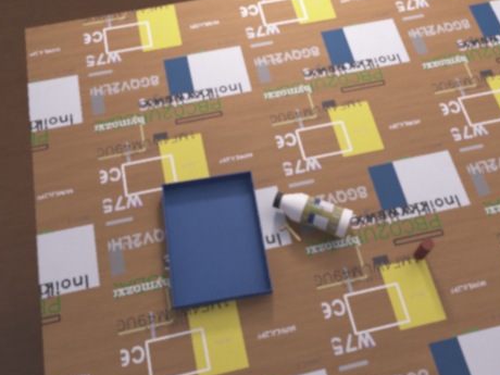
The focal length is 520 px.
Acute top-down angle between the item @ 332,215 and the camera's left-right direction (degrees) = 22
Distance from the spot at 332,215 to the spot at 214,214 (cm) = 21.8
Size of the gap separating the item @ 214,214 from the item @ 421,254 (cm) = 26.2
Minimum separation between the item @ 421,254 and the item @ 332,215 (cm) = 12.8
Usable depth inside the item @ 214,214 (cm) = 2.4
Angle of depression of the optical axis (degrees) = 63
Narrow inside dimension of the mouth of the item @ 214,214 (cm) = 16.5
